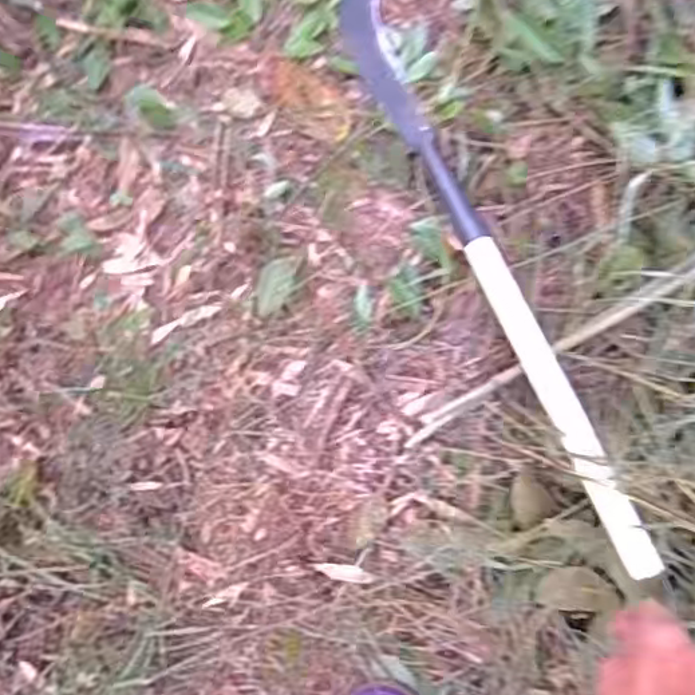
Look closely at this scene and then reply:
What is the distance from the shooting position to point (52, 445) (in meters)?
0.85

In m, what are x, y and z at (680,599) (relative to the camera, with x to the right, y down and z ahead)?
(0.310, 0.233, 0.720)

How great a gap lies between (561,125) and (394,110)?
0.18 meters

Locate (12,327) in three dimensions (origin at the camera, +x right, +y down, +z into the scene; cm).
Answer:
(-33.9, -2.3, 83.2)

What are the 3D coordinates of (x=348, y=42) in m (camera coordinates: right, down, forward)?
(0.001, -0.333, 0.825)

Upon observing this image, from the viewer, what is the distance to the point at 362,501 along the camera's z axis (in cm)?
82.3

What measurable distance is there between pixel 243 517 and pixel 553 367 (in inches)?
14.58

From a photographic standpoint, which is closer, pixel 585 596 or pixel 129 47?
pixel 585 596

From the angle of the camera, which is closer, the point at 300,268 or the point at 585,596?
the point at 585,596

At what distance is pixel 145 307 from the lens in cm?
83.6

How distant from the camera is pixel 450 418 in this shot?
769 millimetres

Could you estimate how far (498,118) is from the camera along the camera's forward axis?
2.529 ft

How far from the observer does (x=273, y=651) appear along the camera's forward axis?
845 millimetres

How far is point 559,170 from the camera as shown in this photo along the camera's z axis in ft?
2.56

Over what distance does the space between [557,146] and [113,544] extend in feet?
2.01

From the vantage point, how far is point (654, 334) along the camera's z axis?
0.75 m

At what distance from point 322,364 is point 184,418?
154 millimetres

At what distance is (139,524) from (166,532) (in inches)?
1.11

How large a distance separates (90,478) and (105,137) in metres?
0.35

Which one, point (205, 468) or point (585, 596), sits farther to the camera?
point (205, 468)

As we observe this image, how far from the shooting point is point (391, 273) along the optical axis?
79.9 centimetres
